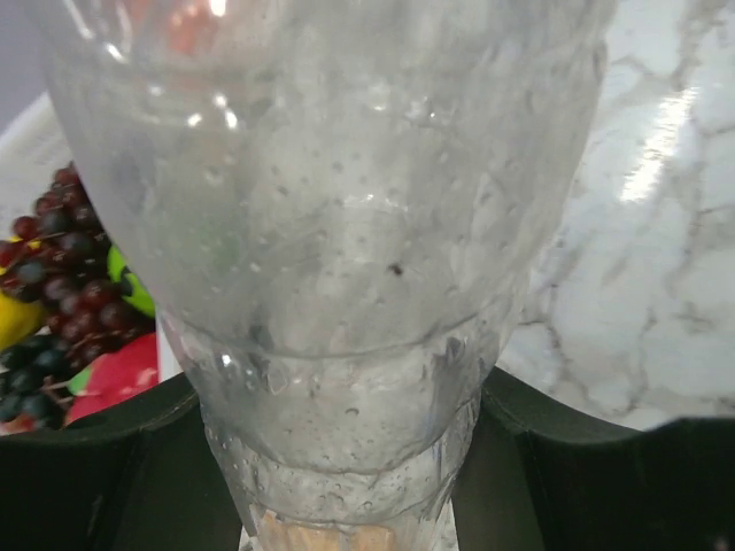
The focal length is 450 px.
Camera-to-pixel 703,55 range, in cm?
About 23.3 centimetres
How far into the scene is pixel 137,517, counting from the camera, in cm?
About 6.6 centimetres
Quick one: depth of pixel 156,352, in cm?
About 28.5 centimetres
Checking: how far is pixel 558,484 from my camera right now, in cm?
About 5.2 centimetres
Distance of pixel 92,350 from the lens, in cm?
About 31.7 centimetres
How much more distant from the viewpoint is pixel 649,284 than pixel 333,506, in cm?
About 16.4 centimetres
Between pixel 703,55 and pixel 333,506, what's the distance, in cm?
About 28.8 centimetres
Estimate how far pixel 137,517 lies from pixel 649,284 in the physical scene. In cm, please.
About 24.1 centimetres
